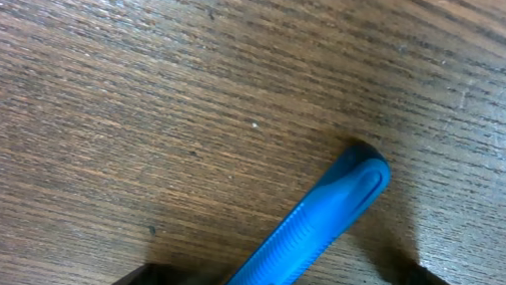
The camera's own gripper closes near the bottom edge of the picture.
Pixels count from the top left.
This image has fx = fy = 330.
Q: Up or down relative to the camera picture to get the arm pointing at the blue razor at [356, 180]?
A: Up
